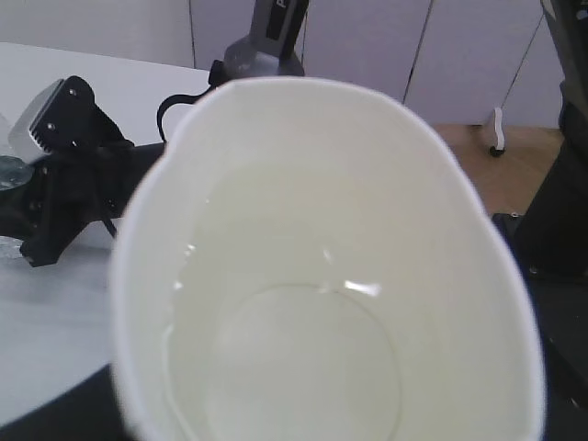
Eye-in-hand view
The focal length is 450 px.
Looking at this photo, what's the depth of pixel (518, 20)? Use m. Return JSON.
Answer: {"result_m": 1.7}
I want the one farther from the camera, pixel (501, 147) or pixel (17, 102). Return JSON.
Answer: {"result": "pixel (501, 147)"}
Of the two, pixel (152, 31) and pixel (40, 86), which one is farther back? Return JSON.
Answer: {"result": "pixel (152, 31)"}
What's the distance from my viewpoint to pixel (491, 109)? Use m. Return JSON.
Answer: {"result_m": 2.1}
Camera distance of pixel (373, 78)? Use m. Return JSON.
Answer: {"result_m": 1.8}
